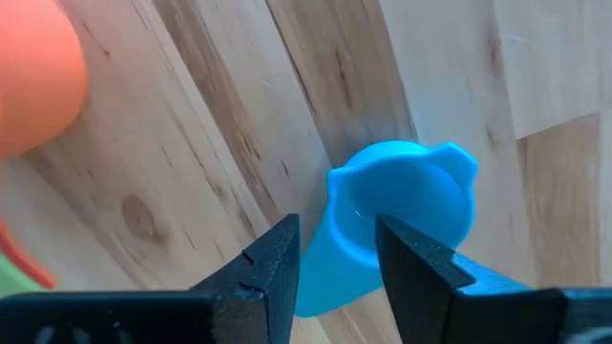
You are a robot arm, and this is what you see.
Given pixel (232, 16) and pixel (185, 216), return the one closer to the camera.
1: pixel (232, 16)
2: pixel (185, 216)
-> 1
Checking: how far is pixel (414, 29) from my camera right now?
1: 23.9 centimeters
2: 13.2 centimeters
3: 7.3 centimeters
4: 43.2 centimeters
-> 2
Depth-wise, which is further back, pixel (518, 271) or pixel (100, 91)?
1: pixel (100, 91)
2: pixel (518, 271)
-> 2
how far away is pixel (282, 196) from the camera in this shot
1: 16.3 centimeters
2: 24.0 centimeters
-> 1
What's the camera depth reading for pixel (410, 118)?
1: 30.7 centimeters
2: 64.2 centimeters
3: 134.1 centimeters
4: 14.7 centimeters
-> 4
how far between pixel (232, 16) and pixel (414, 29)
1: 11.7 centimeters
2: 7.8 centimeters
-> 2
